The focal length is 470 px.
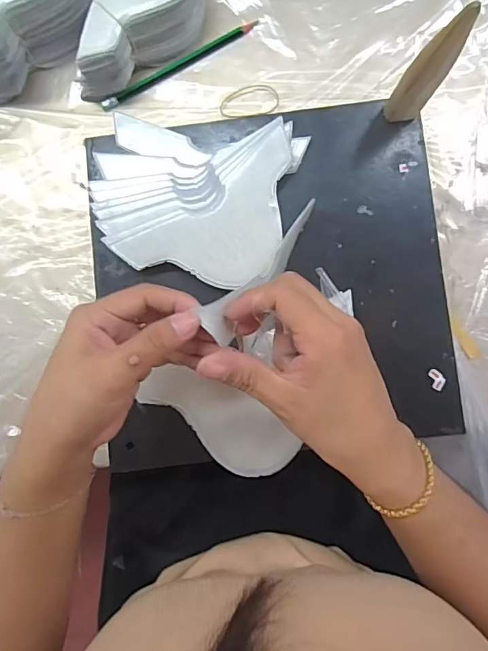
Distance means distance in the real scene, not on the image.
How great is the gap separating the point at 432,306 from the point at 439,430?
105mm

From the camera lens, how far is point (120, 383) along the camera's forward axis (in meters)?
0.260

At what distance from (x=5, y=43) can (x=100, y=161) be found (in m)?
0.123

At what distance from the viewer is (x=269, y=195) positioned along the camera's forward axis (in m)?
0.392

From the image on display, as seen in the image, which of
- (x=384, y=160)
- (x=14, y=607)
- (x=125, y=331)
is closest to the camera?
(x=125, y=331)

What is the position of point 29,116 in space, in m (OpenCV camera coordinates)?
(-0.209, -0.205, 0.435)

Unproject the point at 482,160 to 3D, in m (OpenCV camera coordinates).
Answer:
(0.221, -0.155, 0.427)

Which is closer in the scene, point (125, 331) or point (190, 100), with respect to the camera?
point (125, 331)

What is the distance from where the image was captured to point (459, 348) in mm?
436

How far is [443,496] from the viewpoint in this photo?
308mm

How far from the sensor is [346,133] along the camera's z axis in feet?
1.343

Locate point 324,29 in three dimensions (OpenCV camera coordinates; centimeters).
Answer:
(7.8, -28.7, 42.7)

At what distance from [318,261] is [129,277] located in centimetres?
16.9

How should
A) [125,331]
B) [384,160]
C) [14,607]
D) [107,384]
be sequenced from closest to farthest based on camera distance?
[107,384] < [125,331] < [14,607] < [384,160]

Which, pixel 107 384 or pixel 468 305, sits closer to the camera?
pixel 107 384

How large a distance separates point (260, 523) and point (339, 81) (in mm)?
418

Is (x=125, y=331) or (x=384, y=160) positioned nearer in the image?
(x=125, y=331)

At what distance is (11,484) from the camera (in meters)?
0.281

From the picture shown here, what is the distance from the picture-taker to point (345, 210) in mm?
412

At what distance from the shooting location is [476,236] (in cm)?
43.0

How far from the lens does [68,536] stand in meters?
0.320

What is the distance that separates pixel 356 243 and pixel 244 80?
191 millimetres

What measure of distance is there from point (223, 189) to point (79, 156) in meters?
0.156
